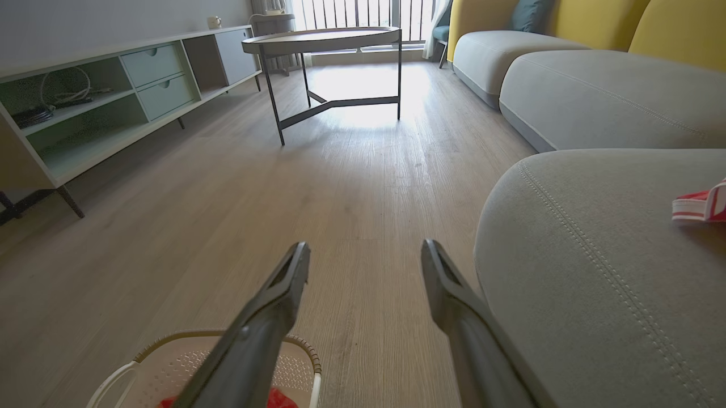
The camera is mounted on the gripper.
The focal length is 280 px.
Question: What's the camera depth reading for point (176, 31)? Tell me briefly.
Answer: 1.84 m, roughly.

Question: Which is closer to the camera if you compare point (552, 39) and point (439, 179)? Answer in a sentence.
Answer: It looks like point (439, 179) is nearer.

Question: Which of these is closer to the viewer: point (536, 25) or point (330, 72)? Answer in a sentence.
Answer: It's point (536, 25).

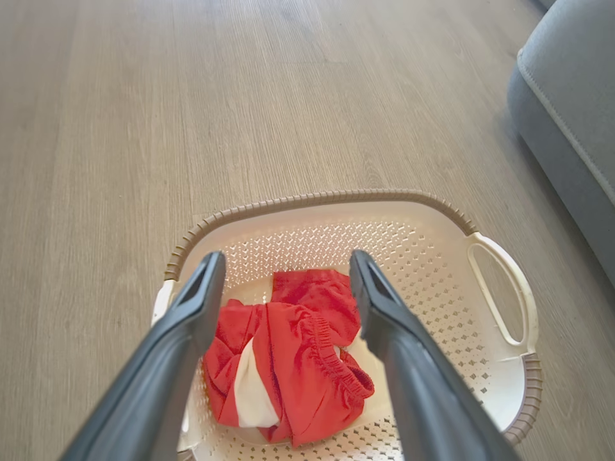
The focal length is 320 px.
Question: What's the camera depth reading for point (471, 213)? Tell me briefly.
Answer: 0.51 m, roughly.

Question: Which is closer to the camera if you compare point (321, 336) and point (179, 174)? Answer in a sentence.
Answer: It looks like point (321, 336) is nearer.

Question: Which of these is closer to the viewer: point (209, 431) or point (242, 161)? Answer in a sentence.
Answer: It's point (209, 431).

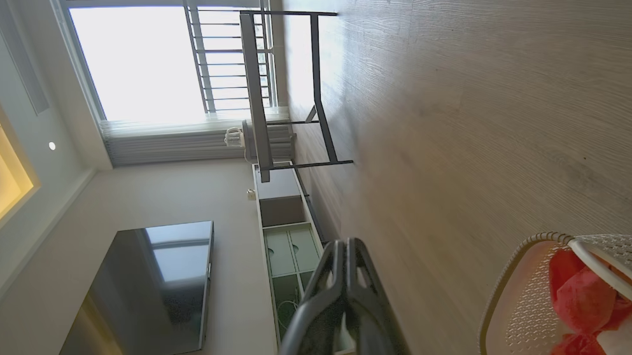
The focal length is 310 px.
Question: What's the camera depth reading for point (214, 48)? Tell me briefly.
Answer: 3.50 m, roughly.

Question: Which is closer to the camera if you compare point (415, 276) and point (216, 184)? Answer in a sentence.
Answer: It looks like point (415, 276) is nearer.

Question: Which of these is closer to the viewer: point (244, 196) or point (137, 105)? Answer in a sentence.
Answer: It's point (244, 196).

